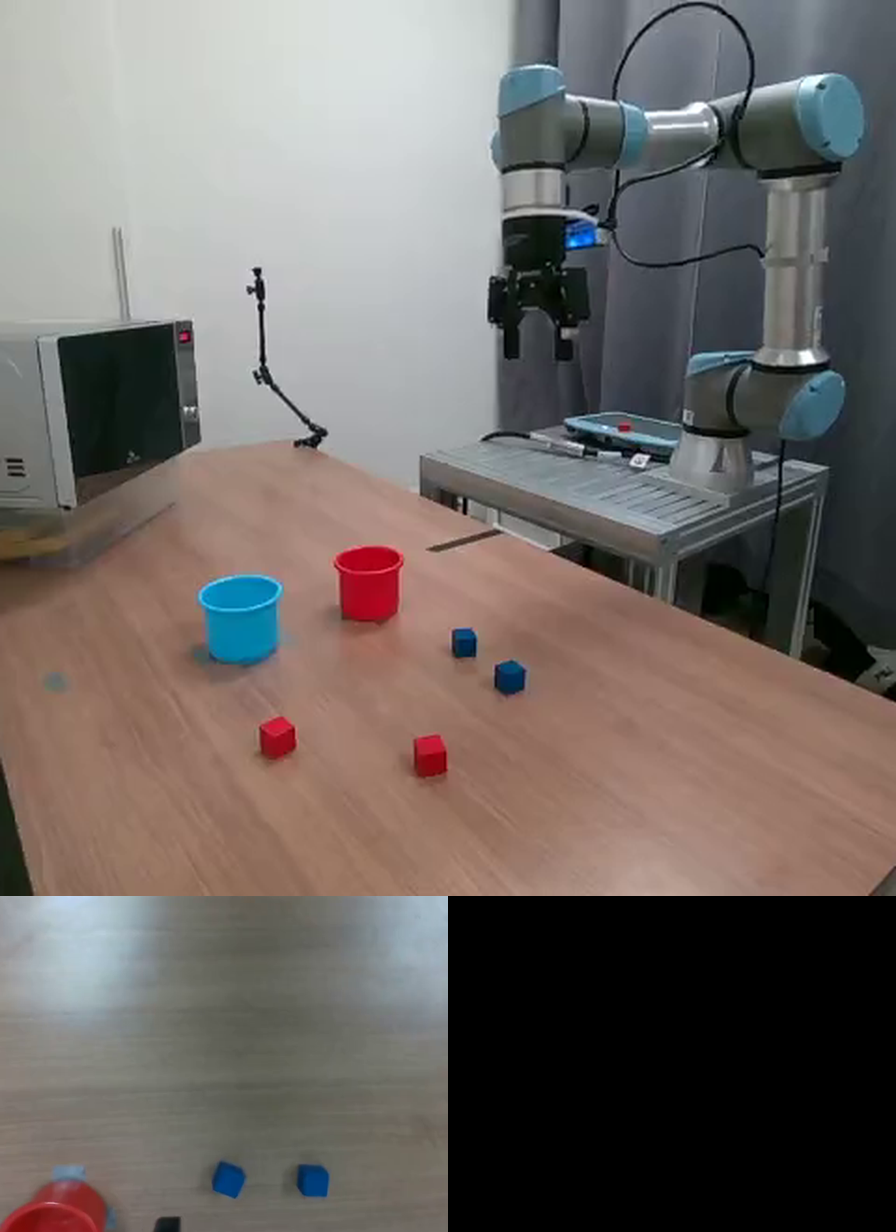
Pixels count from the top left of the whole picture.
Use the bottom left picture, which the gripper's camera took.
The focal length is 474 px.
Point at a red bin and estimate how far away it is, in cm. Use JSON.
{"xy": [49, 1229], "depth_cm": 48.8}
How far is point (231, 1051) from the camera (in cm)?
48.7
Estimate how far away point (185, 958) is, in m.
0.470
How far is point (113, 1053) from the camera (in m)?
0.476
